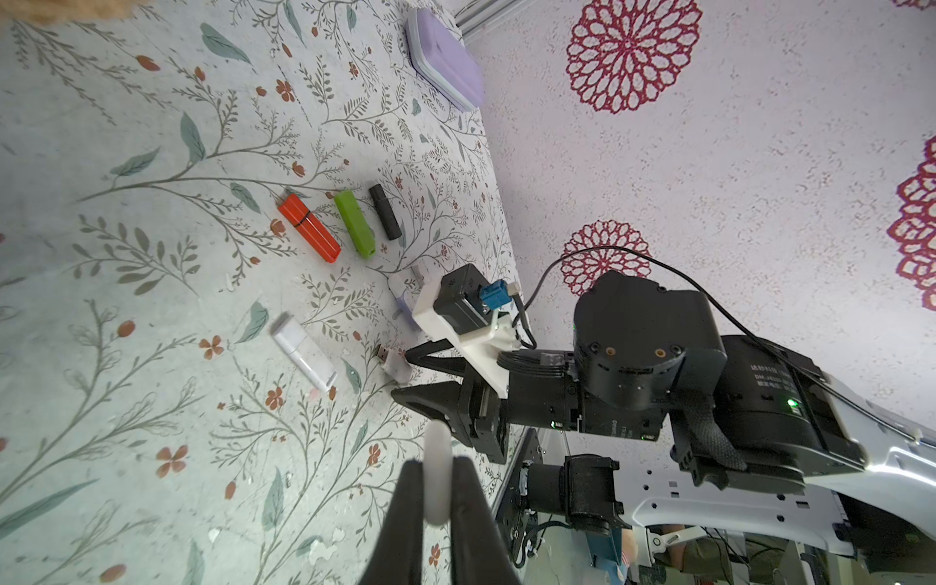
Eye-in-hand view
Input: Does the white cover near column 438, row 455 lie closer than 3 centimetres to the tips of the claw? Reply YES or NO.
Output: YES
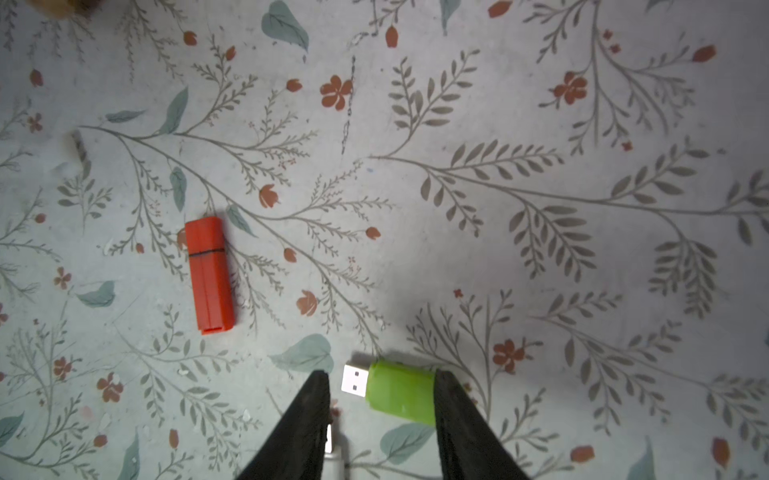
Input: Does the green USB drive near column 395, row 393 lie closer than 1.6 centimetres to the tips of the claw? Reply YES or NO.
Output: NO
